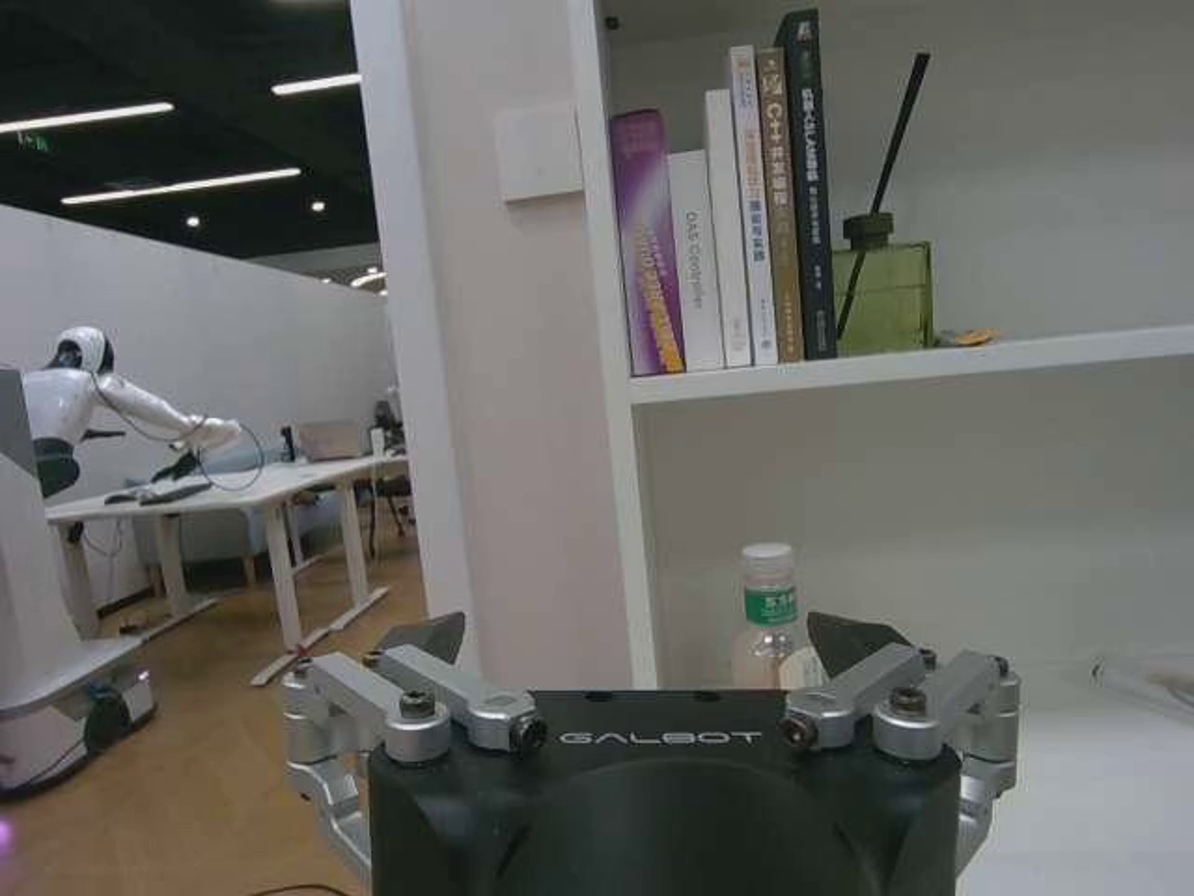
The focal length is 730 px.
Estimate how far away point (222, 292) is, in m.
5.038
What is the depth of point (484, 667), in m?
0.842
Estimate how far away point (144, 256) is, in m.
4.426
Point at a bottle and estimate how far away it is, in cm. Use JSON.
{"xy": [773, 654], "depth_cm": 56.3}
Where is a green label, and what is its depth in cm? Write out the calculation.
Location: (769, 605)
Endpoints: (745, 607), (795, 605)
Apparent size = sqrt((795 - 745)^2 + (607 - 605)^2) = 50 px
Real size ≈ 3.9 cm
Depth = focal length * real size / apparent size = 730 * 3.9 / 50 = 56.9 cm
